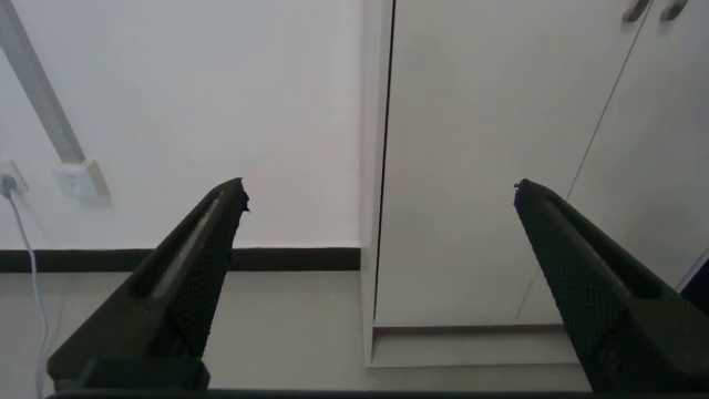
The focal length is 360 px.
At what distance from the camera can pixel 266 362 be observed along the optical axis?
583 mm

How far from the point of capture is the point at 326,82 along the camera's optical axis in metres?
0.530

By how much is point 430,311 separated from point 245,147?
380mm

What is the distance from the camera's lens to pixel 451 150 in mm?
355

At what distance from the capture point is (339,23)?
1.611 ft

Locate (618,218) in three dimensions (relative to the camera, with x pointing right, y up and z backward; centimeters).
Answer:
(31.7, -1.6, -41.7)

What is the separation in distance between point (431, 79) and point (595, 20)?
142 mm

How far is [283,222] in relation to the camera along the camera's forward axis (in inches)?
25.97

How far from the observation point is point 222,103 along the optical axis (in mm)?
543

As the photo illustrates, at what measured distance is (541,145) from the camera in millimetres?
358

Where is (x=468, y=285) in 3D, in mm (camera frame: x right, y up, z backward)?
(156, -106, -474)

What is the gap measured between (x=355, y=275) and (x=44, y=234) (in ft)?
1.900

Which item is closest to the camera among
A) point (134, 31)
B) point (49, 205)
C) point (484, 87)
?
point (484, 87)

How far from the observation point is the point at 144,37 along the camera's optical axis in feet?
1.614

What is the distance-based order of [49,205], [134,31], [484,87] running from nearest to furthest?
[484,87] → [134,31] → [49,205]

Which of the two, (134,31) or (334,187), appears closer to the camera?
(134,31)

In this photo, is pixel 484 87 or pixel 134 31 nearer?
pixel 484 87

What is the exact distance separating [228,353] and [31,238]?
0.434 m

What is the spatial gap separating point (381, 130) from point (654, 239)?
0.385 meters

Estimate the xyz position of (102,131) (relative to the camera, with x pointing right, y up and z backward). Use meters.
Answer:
(-0.389, 0.117, -0.558)

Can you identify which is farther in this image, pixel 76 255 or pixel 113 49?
pixel 76 255

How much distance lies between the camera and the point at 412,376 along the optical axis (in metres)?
0.575

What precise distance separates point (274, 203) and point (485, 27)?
1.471ft
